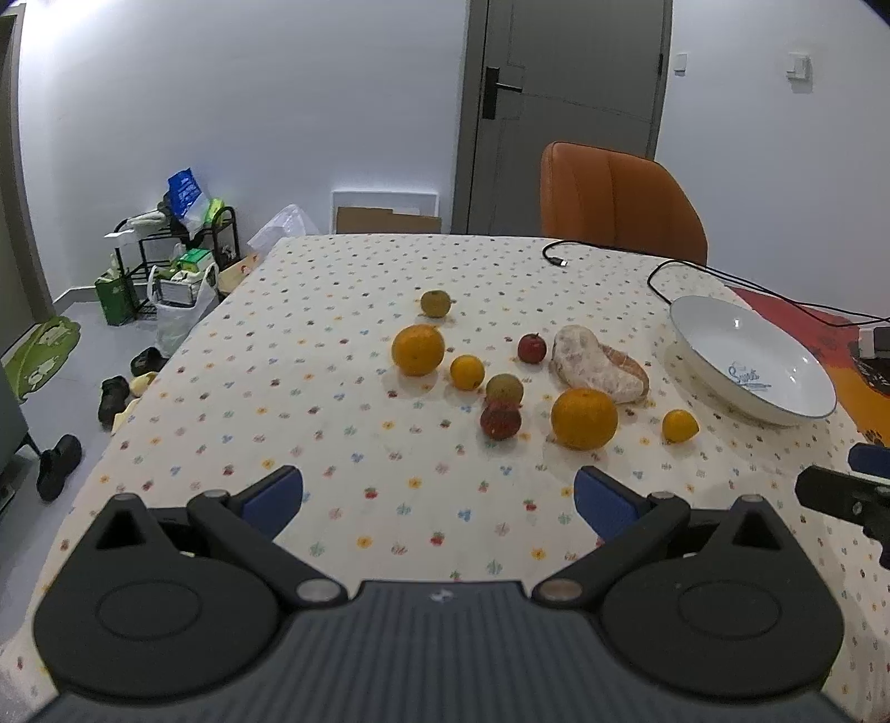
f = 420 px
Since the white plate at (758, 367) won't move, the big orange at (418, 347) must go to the right in the image to meet it.
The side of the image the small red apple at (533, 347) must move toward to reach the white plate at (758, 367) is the right.
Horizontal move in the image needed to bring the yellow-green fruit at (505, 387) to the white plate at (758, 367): right.
